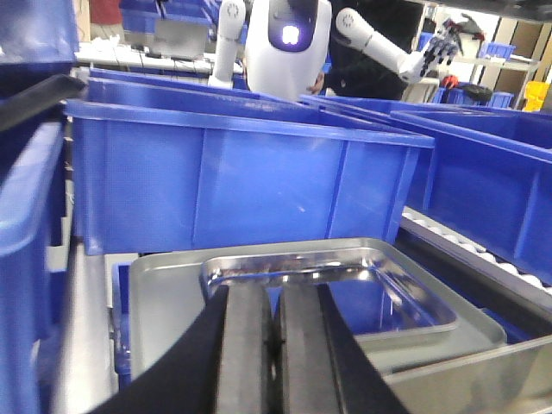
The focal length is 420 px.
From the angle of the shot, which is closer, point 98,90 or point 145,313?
point 145,313

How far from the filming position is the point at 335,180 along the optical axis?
0.590 metres

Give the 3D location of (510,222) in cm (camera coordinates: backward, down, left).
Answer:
(-63.5, 5.1, -36.0)

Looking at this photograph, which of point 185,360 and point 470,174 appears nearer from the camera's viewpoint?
point 185,360

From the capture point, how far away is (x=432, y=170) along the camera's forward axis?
770mm

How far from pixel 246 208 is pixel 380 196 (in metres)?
0.218

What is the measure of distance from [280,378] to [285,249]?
1.541 ft

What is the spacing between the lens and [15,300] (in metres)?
0.227

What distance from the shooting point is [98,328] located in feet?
1.220

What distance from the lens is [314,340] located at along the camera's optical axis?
3.56 inches

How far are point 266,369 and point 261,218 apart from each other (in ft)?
1.564

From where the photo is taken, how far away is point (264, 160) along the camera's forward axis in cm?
53.2

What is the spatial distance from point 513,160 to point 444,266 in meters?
0.187

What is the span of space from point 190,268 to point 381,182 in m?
0.313

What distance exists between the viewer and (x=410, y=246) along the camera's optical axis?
715mm

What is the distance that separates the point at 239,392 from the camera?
7.9 centimetres

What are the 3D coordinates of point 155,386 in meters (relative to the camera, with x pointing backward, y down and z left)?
(-0.072, 0.034, 0.019)

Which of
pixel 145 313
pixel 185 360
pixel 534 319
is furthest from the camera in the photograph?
pixel 534 319

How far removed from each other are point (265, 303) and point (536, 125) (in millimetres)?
1182

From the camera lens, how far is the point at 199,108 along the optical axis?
847 millimetres

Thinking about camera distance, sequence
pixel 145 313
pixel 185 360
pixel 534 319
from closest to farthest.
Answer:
pixel 185 360
pixel 145 313
pixel 534 319

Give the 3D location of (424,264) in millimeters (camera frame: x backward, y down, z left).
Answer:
(-674, 120, -249)
